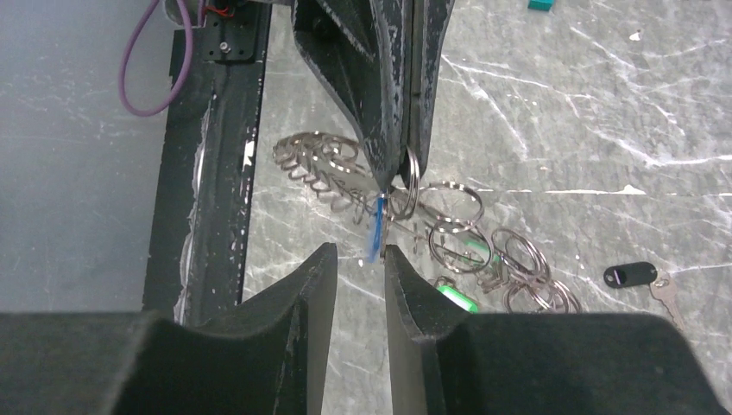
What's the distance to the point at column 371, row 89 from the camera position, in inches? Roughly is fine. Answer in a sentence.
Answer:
The point at column 371, row 89 has a depth from the camera of 5 inches.
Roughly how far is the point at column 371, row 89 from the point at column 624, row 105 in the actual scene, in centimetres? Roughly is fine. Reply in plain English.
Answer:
Straight-line distance, the point at column 371, row 89 to the point at column 624, row 105: 40 centimetres.
